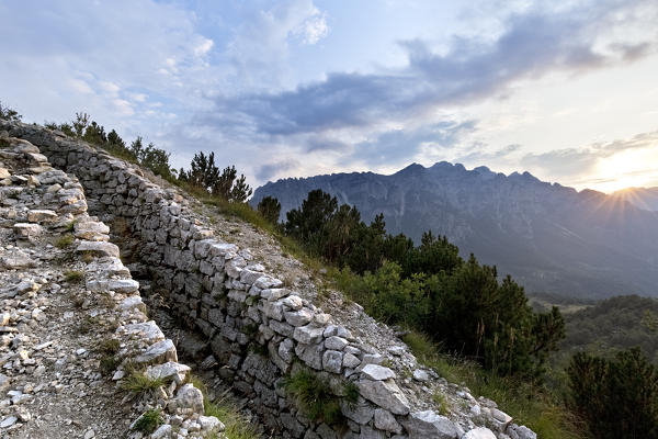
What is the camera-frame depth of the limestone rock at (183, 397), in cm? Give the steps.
Edges: (168, 403), (204, 403)
Physical size across the view ≈ 35.4 cm
Size in pixels = 204 − 168 = 36 px
Focal length ≈ 300 px
Depth = focal length × physical size / size in pixels = 300 × 35.4 / 36 = 295.0 cm
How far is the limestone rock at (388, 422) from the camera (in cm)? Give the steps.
Edges: (373, 419), (402, 427)
Physical size across the view ≈ 34.8 cm
Size in pixels = √((402 − 373)² + (427 − 419)²) = 30 px
Depth = focal length × physical size / size in pixels = 300 × 34.8 / 30 = 348.0 cm
